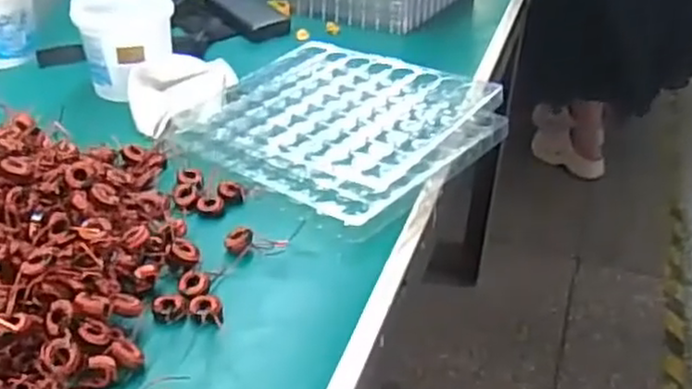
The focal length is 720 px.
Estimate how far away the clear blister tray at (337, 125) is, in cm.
85.5
